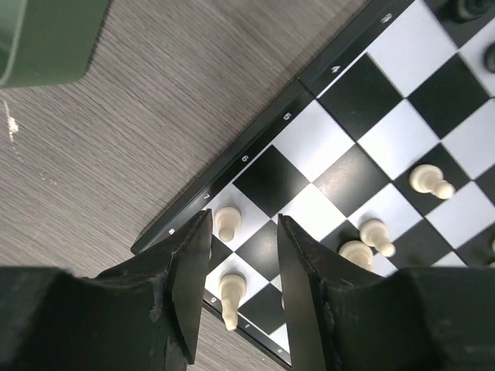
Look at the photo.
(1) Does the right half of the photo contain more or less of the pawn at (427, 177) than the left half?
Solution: More
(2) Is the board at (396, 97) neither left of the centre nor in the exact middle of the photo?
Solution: Yes
